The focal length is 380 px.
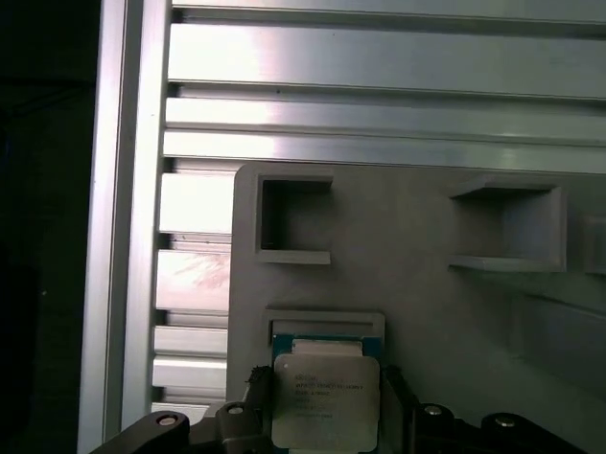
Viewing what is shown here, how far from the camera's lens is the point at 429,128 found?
198 mm

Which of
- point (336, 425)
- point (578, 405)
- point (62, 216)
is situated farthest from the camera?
point (62, 216)

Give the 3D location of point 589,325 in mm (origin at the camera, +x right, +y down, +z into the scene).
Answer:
(107, 37, 140)

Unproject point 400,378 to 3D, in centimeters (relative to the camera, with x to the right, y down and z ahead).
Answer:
(3.8, 5.9, 14.7)

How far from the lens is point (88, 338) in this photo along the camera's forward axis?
196 millimetres

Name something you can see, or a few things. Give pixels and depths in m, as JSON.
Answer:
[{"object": "cpu", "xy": [323, 403], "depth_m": 0.151}, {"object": "large grey slotted plastic block", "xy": [429, 312], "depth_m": 0.188}]

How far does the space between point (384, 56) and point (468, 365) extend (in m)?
0.163

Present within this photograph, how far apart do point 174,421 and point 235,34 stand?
183 millimetres

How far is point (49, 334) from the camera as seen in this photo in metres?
1.033

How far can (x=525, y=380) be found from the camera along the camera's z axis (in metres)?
0.186

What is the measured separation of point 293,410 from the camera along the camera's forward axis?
0.495ft

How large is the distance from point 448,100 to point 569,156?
0.069 m

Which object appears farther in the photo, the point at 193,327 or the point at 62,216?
the point at 62,216

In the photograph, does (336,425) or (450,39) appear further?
(450,39)

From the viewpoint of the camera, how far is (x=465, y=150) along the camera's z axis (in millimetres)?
198

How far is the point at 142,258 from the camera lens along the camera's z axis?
0.649 ft

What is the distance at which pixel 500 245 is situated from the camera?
187 mm

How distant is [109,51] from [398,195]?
0.553 ft
